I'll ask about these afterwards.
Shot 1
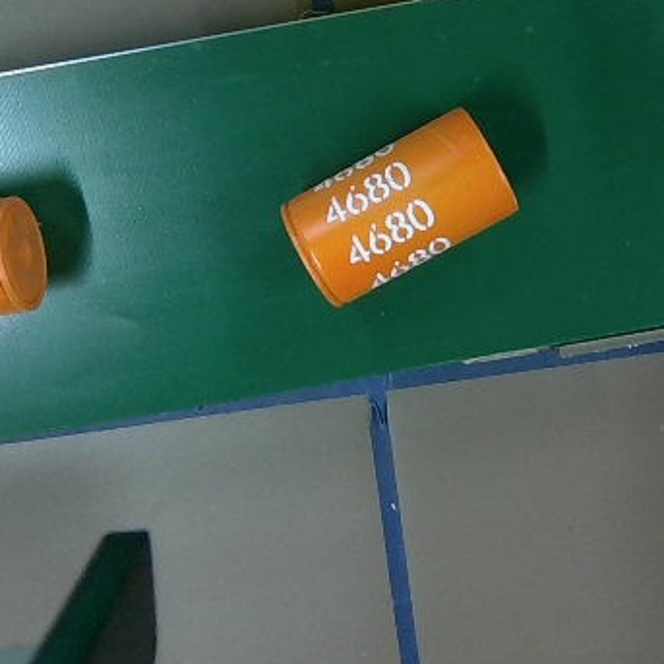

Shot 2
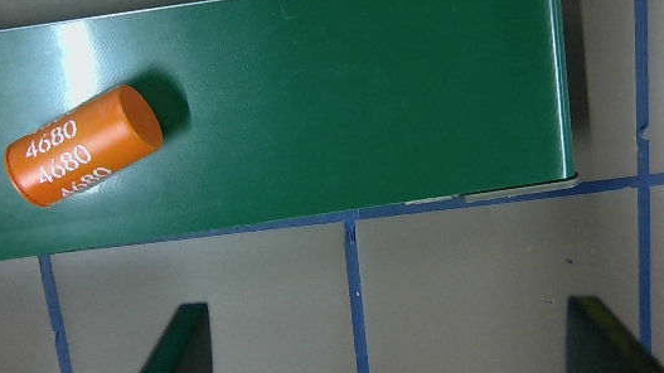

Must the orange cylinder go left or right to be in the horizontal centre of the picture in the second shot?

right

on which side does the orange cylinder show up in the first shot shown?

right

